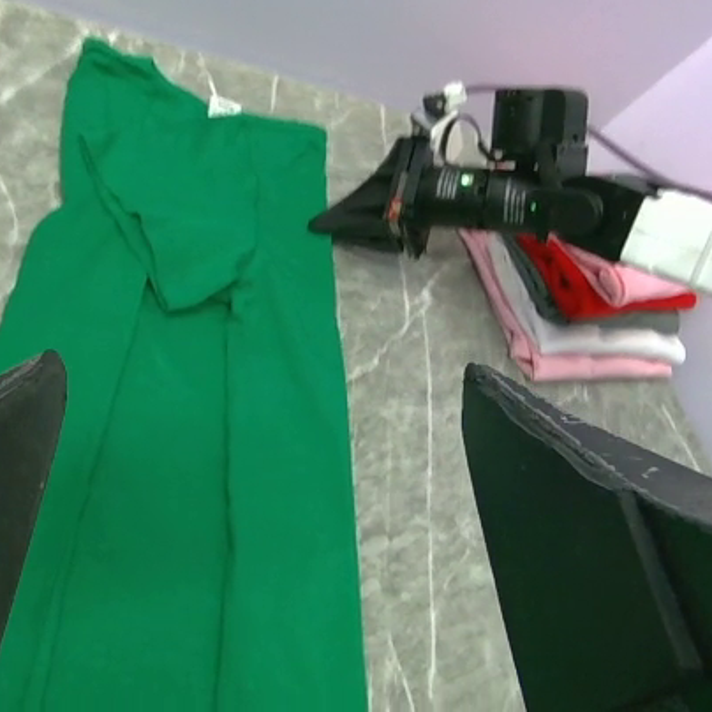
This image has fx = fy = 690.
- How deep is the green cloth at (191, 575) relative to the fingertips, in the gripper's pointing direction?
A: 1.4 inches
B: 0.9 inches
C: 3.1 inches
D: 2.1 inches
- D
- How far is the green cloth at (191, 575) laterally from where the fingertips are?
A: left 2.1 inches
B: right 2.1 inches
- A
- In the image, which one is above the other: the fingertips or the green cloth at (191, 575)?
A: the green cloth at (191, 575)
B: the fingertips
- B
